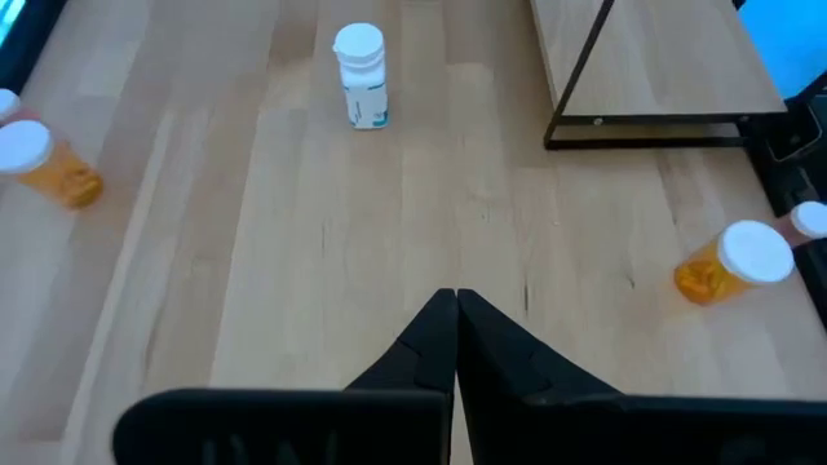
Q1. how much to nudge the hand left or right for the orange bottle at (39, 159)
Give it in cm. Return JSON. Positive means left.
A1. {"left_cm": 29.4}

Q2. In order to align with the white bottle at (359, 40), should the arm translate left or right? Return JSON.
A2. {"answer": "left"}

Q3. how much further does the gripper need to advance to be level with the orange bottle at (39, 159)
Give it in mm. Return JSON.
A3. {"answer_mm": 213}

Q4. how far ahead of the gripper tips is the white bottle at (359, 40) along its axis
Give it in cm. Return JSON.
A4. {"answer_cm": 27.2}

